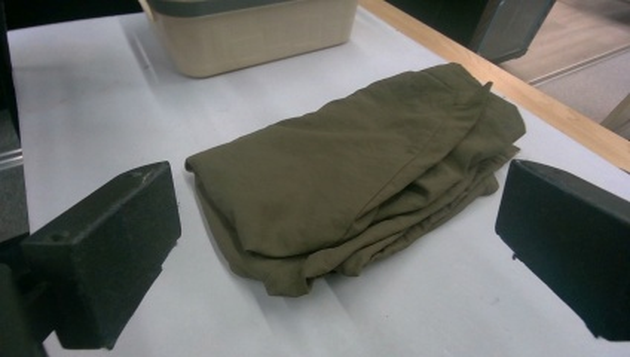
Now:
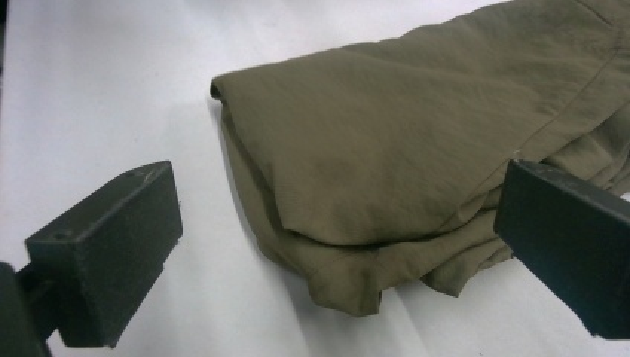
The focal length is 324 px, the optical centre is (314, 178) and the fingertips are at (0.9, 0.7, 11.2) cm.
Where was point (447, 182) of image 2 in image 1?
[346, 206]
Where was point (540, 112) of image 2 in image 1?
[408, 152]
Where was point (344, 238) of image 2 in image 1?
[284, 251]
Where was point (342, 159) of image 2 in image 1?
[280, 202]
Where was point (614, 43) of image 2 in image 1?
[454, 101]
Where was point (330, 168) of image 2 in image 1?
[272, 209]
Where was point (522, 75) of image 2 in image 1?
[400, 127]
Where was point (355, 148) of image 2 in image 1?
[289, 193]
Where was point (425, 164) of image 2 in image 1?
[334, 197]
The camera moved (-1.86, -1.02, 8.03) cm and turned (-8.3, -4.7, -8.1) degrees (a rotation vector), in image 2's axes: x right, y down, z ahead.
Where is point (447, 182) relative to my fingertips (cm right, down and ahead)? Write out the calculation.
In image 1: (346, 206)
Lens distortion: small
Corrected for the turn = (346, 206) rotated by (8.3, 4.7, 8.1) degrees = (372, 165)
Disparity in x = 372 - 447 = -75 px
Pixels from centre = 372 - 314 = 58 px
Depth = (focal length × move right - pixels from centre × move ahead) / disparity = (324 × (-1.86) - 58 × 8.03) / (-75) = (-602.64 - 465.74) / (-75) = -1068.38 / (-75) = 14.2 cm
Right of the camera = (x - centre x) × depth / focal length = (447 - 314) × 14.2 / 324 = 5.8 cm
Down from the camera = (y - centre y) × depth / focal length = (182 - 178) × 14.2 / 324 = 0.2 cm
From the fingertips = (right, down, depth) - fingertips = (5.8, 0.2, 14.2) - (0.9, 0.7, 11.2) = (4.9, -0.5, 3.0) cm
Is that point where the fingertips would close? no
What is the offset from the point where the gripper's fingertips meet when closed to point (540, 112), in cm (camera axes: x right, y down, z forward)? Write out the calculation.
In image 1: (408, 152)
Lens distortion: small
Corrected for the turn = (408, 152) rotated by (8.3, 4.7, 8.1) degrees = (446, 119)
Disparity in x = 446 - 540 = -94 px
Pixels from centre = 446 - 314 = 132 px
Depth = (focal length × move right - pixels from centre × move ahead) / disparity = (324 × (-1.86) - 132 × 8.03) / (-94) = (-602.64 - 1059.96) / (-94) = -1662.6 / (-94) = 17.7 cm
Right of the camera ≈ 12.5 cm
Down from the camera ≈ -3.6 cm
From the fingertips = (right, down, depth) - fingertips = (12.5, -3.6, 17.7) - (0.9, 0.7, 11.2) = (11.6, -4.3, 6.5) cm
Is that point where the fingertips would close? no
